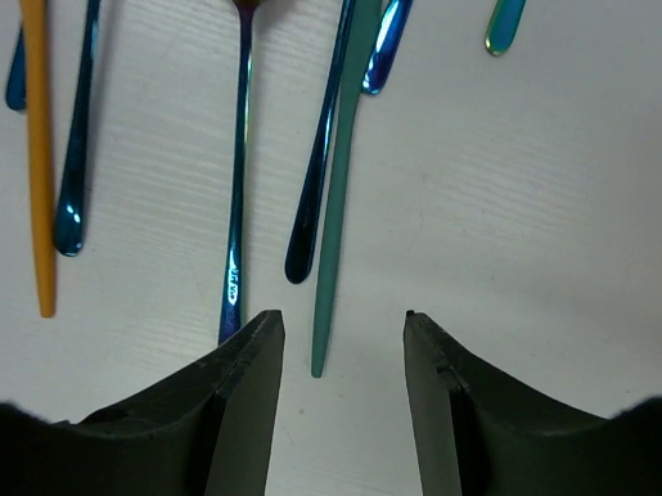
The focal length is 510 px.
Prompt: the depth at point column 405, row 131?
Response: 21.3 cm.

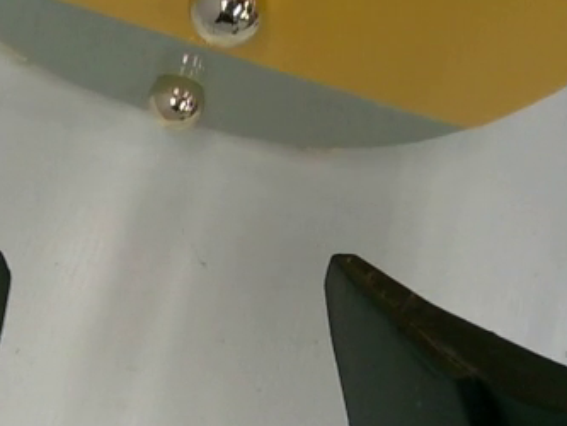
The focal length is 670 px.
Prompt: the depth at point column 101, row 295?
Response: 29.1 cm.

